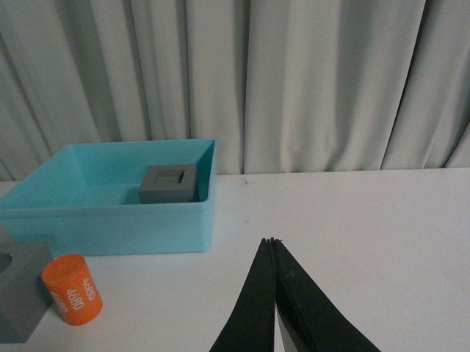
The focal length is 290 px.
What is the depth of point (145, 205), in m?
0.41
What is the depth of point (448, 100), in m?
0.57
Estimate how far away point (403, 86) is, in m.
0.56
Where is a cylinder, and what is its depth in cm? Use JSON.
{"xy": [72, 288], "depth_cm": 33.3}
